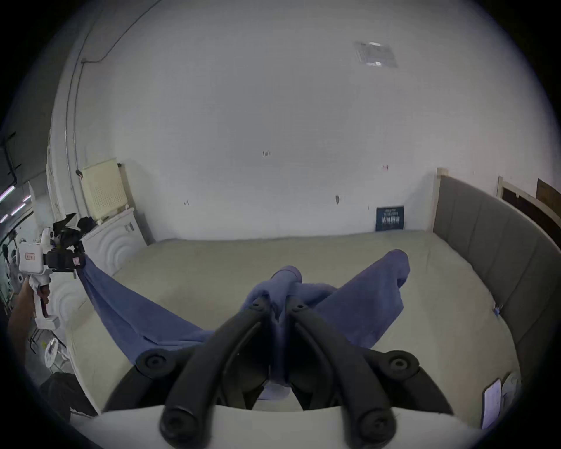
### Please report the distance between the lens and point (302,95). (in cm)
I'd say 66 centimetres.

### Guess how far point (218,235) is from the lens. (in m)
It's 1.08 metres away.

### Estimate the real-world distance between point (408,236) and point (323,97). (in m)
Around 0.83 metres, point to point.

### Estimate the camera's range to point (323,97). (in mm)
Point (323,97) sits about 641 millimetres away.

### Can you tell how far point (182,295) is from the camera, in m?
0.59 metres from the camera.

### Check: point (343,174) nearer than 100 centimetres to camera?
yes

